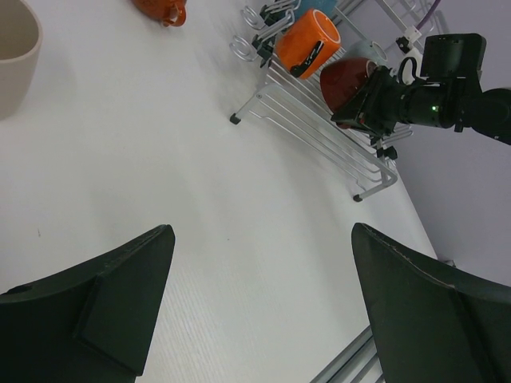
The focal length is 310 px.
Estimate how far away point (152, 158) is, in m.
0.38
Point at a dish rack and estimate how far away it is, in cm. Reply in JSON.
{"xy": [291, 101], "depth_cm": 44.8}
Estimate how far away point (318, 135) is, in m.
0.62
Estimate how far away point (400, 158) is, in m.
0.83
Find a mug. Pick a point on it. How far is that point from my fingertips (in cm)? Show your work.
Where the fingertips would meet: at (261, 232), depth ~ 14.9 cm
Mug: at (309, 43), depth ~ 51.7 cm
Forward = object depth - fingertip depth = 51.7 - 14.9 = 36.8 cm
Right of the fingertips ~ 8.2 cm
Down from the fingertips ~ -26.7 cm
Straight-line distance = sqrt(forward**2 + right**2 + down**2) = sqrt(36.8**2 + 8.2**2 + (-26.7)**2) = 46.2 cm
